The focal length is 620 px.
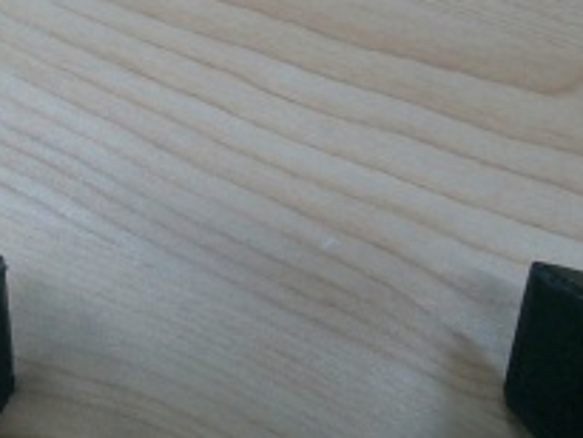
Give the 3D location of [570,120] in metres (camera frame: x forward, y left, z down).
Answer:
(0.140, -0.057, -0.020)

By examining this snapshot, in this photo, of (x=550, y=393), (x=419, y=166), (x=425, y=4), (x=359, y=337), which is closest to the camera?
(x=550, y=393)

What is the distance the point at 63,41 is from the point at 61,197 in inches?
1.67

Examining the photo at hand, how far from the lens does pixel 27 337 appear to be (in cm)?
9.8

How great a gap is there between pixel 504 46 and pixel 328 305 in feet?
0.256

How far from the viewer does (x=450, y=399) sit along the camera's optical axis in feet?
0.339

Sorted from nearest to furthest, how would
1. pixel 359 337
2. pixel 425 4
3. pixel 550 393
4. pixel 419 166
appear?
pixel 550 393, pixel 359 337, pixel 419 166, pixel 425 4

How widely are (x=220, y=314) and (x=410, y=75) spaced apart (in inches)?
2.76

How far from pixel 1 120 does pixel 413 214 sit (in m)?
0.085

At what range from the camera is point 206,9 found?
0.477 feet

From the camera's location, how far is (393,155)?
0.129m

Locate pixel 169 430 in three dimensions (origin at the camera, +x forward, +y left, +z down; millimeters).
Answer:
(94, 19, 34)

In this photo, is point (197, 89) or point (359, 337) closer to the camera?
point (359, 337)

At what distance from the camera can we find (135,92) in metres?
0.130

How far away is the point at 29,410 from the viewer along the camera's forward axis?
92 millimetres

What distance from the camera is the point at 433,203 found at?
124mm

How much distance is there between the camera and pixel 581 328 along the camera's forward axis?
82mm

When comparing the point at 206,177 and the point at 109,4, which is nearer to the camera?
the point at 206,177

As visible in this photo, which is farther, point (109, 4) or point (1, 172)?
point (109, 4)

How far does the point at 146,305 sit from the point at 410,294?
1.84 inches

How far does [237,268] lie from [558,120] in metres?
0.076

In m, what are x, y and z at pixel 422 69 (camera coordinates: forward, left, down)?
(0.143, -0.028, -0.032)

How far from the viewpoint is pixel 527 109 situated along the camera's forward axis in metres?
0.140
